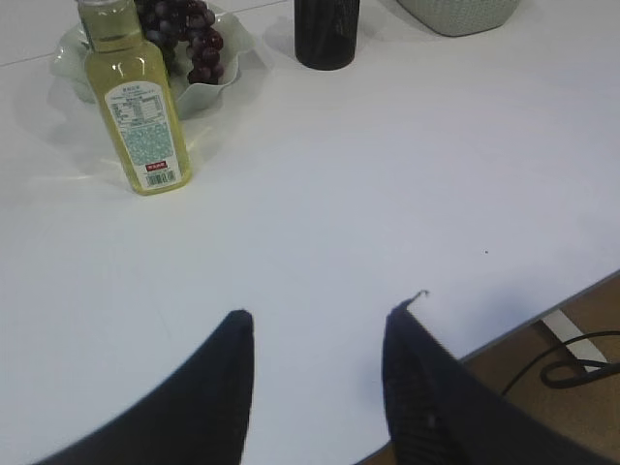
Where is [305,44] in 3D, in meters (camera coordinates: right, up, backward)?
(-0.006, 0.215, -0.595)

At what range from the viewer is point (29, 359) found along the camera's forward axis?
0.361 metres

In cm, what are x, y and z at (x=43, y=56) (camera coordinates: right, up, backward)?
(-34.3, 20.5, -61.6)

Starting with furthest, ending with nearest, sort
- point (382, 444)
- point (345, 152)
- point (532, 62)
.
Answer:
point (532, 62), point (345, 152), point (382, 444)

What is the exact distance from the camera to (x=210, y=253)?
0.426 m

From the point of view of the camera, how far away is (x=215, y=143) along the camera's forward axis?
520 millimetres

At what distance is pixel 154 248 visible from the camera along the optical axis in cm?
42.9

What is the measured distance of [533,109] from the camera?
22.23 inches

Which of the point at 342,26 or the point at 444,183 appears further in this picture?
the point at 342,26

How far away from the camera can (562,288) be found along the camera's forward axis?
16.20 inches

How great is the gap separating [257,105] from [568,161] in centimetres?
34.8

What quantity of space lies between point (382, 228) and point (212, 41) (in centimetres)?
28.2

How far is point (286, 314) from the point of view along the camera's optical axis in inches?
15.30

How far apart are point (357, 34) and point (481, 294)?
420 mm

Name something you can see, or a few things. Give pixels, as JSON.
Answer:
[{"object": "black cable", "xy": [576, 365]}]

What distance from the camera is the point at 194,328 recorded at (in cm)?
37.9

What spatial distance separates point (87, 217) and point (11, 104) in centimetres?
21.5

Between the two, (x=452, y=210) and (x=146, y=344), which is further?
(x=452, y=210)
